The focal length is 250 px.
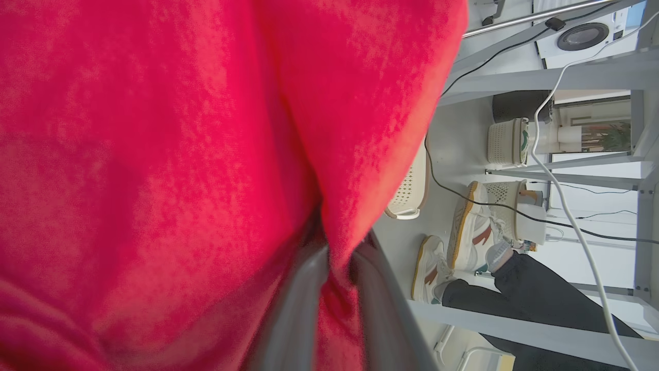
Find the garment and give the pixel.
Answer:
[155, 155]

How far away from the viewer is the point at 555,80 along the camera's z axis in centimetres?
52.9

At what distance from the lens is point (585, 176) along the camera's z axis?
1050mm
